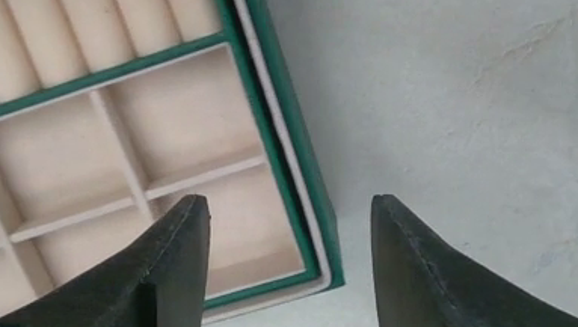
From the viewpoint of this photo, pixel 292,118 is 22.1 centimetres away.
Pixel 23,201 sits 23.3 centimetres from the camera.
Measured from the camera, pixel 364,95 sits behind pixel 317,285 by 4.2 centimetres.
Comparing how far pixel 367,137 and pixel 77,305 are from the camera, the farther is pixel 367,137.
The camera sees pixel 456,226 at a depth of 28.4 centimetres.
